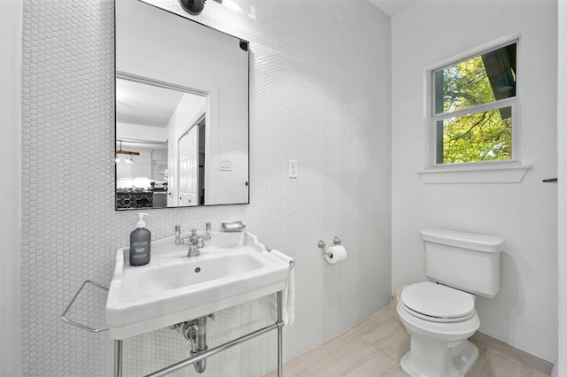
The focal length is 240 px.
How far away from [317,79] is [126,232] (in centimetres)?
150

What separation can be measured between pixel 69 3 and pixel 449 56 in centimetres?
237

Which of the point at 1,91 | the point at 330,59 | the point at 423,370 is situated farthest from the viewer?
the point at 330,59

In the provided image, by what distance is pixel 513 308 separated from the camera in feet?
5.25

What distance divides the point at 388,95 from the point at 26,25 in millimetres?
2347

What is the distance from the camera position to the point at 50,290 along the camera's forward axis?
0.95 meters

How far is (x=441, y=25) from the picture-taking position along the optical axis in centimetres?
194

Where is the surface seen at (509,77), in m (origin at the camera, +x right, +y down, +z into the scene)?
(1.58, -0.77, 1.69)

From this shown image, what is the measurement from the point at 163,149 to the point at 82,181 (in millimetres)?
362

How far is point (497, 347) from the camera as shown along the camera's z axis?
1646 millimetres

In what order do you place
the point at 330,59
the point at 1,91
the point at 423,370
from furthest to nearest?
1. the point at 330,59
2. the point at 423,370
3. the point at 1,91

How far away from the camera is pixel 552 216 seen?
1449 mm

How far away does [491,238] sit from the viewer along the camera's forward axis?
1603 mm

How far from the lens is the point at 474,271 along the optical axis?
1568mm

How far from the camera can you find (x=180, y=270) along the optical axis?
107 centimetres

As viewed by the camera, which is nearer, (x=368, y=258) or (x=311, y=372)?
(x=311, y=372)

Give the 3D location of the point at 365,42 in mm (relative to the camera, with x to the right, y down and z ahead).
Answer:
(690, -1226, 2041)

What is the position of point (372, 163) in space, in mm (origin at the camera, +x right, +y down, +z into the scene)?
(769, -218, 2094)

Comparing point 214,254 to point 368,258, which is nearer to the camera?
point 214,254

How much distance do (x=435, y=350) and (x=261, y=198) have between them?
4.33ft

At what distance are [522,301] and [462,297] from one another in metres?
0.49

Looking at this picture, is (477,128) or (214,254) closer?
(214,254)

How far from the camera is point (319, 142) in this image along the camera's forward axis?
1.74m
